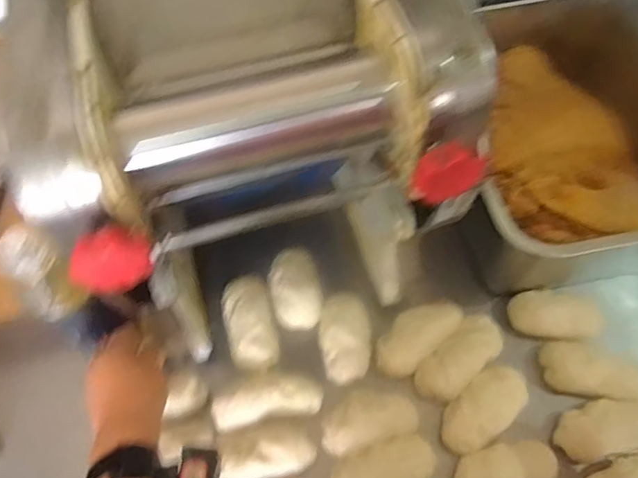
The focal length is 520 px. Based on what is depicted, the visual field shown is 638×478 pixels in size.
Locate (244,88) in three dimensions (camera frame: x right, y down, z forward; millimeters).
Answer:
(-53, -108, 370)

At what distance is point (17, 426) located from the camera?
22.24 inches

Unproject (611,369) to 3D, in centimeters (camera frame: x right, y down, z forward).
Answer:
(30.5, 13.7, 54.4)

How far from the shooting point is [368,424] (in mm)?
511

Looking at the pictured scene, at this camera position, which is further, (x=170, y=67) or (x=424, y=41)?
(x=170, y=67)

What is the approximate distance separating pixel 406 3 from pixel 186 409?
1.396ft

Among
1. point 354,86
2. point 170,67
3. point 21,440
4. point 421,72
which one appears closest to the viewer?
point 421,72

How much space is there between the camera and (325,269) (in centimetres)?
70.6

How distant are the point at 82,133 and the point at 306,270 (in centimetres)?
36.0

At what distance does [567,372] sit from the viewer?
1.793 feet

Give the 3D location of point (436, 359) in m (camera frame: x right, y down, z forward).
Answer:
(0.123, 0.127, 0.542)

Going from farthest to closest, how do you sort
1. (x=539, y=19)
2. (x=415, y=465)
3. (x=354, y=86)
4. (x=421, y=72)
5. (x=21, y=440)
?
1. (x=539, y=19)
2. (x=21, y=440)
3. (x=415, y=465)
4. (x=354, y=86)
5. (x=421, y=72)

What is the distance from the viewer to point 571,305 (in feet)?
1.856

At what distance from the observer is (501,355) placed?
587 mm

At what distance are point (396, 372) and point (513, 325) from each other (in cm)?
14.4

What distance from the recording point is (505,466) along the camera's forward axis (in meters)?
0.491

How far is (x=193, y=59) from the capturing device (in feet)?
1.242

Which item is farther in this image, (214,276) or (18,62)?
(214,276)

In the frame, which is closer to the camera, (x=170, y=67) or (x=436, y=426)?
(x=170, y=67)

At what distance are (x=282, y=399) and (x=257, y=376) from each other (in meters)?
0.042

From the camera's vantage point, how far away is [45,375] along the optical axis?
60.5 cm

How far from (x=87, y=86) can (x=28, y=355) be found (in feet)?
1.421

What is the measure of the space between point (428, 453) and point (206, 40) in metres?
0.425
